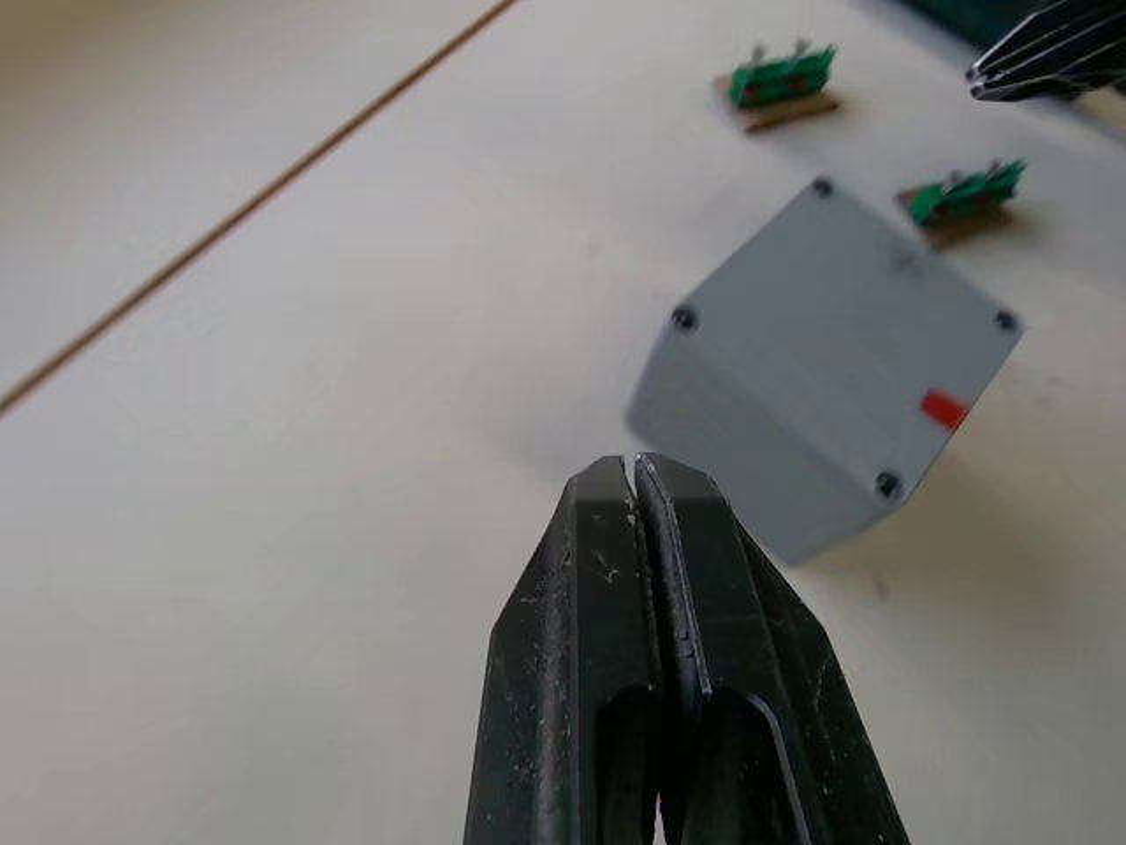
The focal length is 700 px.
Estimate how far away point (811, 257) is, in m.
0.184
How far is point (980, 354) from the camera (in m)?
0.176
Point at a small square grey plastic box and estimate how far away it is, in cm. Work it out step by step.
Location: (822, 365)
Opposite edges: (696, 288), (931, 462)
Apparent size = sqrt((931 - 696)^2 + (462 - 288)^2) = 292 px
Actual size ≈ 6.8 cm
Depth = focal length * actual size / apparent size = 700 * 6.8 / 292 = 16.3 cm
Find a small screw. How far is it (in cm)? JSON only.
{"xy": [687, 321], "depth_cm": 17.2}
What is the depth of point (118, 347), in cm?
20.3
